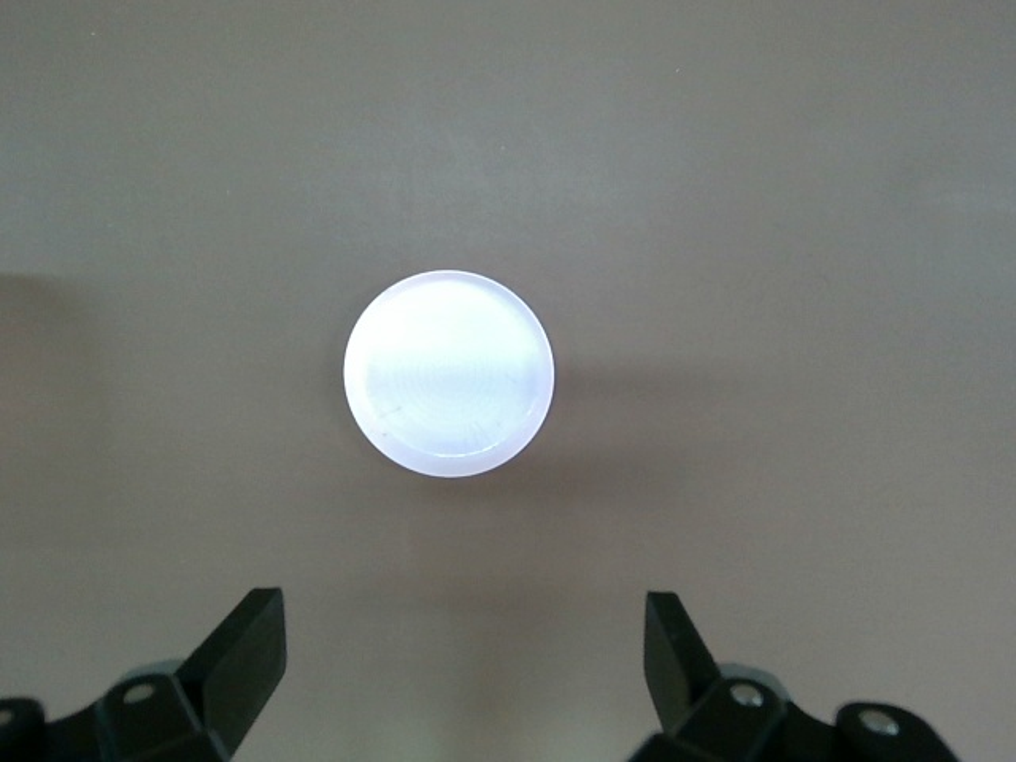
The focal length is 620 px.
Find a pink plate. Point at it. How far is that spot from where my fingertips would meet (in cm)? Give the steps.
Where the fingertips would meet: at (471, 607), depth: about 16.4 cm
Pink plate: at (450, 373), depth: about 54.6 cm
Forward = object depth - fingertip depth = 54.6 - 16.4 = 38.2 cm
Right of the fingertips: about -4.4 cm
Down from the fingertips: about -6.8 cm
Distance = sqrt(forward^2 + right^2 + down^2) = sqrt(38.2^2 + (-4.4)^2 + (-6.8)^2) = 39.0 cm
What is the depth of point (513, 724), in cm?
61.3
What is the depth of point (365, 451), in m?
0.56
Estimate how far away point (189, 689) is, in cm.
11.3
